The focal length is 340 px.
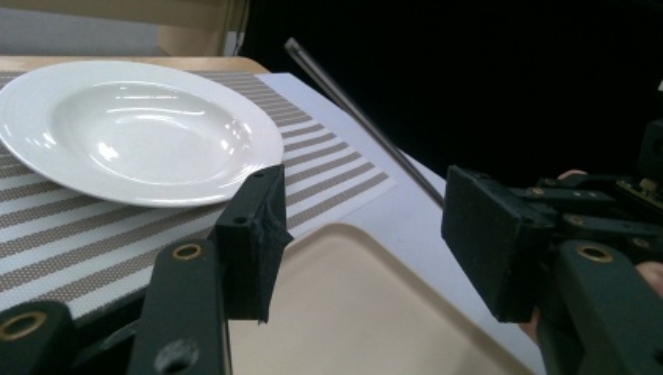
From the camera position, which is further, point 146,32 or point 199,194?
point 146,32

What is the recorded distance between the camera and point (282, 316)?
226mm

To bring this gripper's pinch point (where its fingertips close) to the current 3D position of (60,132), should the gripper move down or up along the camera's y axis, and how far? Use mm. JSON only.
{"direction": "up", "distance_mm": 44}

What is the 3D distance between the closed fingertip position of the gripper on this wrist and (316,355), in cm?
14.7

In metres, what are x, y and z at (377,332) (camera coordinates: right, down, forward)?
(0.033, 0.104, 0.244)

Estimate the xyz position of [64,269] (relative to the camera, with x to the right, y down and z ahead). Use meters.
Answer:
(-0.159, 0.049, 0.200)

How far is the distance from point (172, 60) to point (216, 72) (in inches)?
3.30

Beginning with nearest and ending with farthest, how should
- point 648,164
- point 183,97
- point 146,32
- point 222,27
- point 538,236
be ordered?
point 538,236 → point 648,164 → point 183,97 → point 222,27 → point 146,32

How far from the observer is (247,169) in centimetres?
29.4

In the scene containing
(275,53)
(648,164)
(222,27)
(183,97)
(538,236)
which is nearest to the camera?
(538,236)

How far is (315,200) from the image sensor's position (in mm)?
341

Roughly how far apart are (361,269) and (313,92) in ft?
1.164

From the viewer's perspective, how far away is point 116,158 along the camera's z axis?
27.8 cm

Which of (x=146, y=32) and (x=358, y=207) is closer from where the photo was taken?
(x=358, y=207)

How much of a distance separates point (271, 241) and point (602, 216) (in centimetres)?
16.8

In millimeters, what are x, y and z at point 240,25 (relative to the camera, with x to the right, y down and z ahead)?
(-495, -879, 1829)

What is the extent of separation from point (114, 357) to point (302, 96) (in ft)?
1.661

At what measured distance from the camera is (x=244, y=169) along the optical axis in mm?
295

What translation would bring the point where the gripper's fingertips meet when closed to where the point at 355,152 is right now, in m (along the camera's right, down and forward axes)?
(0.022, -0.049, 0.338)

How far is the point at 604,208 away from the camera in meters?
0.165

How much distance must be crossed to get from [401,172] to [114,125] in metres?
0.325

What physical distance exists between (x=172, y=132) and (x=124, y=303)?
30.3 centimetres

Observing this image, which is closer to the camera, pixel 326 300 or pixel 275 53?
pixel 326 300

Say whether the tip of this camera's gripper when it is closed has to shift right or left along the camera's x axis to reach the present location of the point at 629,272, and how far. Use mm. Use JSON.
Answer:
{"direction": "right", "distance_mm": 44}

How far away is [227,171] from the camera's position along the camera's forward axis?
0.302m

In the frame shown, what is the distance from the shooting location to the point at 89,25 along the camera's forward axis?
6.763 feet

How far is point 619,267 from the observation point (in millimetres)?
62
